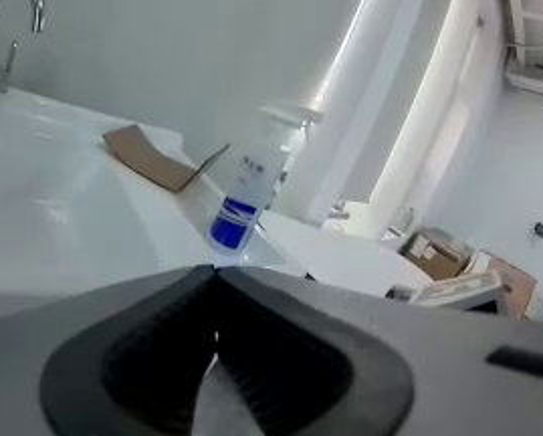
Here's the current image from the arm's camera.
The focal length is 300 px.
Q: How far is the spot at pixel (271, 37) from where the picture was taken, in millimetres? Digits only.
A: 1015
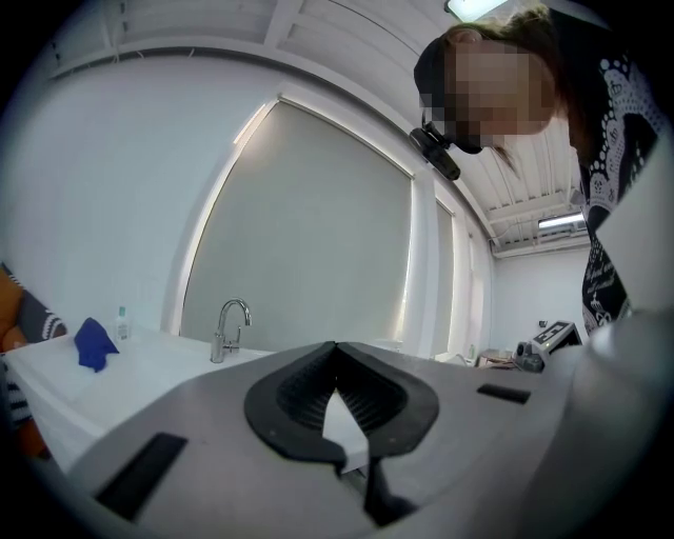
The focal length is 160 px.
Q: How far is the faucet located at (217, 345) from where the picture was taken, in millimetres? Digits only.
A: 466
